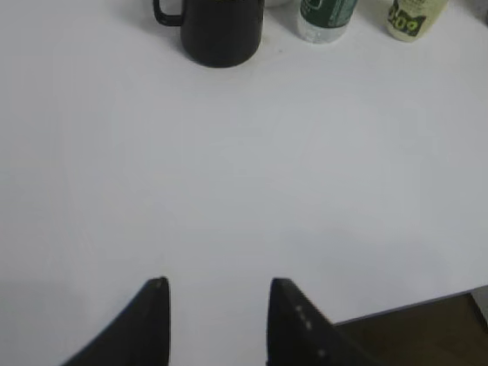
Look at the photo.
<question>Give the sideways, vertical and forward/back distances from the fingertips to the black cup.</question>
<answer>Right by 0.7 cm / up by 7.5 cm / forward by 35.9 cm.</answer>
